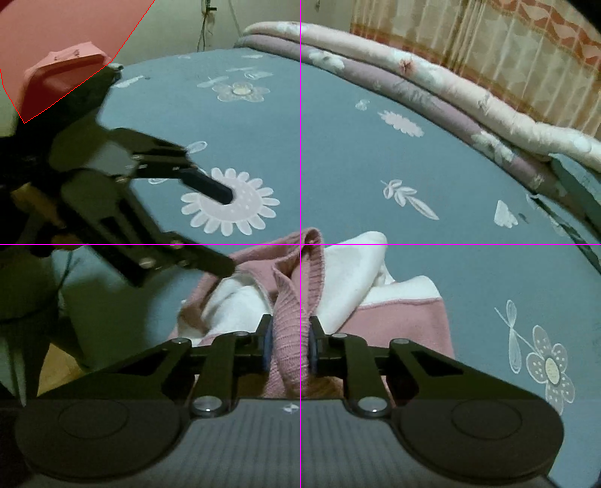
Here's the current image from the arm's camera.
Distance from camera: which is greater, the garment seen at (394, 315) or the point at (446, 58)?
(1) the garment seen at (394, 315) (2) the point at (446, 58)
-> (2)
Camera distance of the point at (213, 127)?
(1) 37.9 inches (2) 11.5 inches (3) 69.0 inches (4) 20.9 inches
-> (4)
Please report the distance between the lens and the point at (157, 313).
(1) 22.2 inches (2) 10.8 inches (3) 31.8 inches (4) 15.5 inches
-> (2)
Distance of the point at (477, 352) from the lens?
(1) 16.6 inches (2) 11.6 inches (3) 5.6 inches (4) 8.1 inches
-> (2)
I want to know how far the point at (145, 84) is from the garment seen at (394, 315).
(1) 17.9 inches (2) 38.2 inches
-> (2)
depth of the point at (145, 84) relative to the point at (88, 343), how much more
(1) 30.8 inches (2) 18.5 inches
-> (2)
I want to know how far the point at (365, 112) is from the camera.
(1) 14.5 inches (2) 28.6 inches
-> (2)
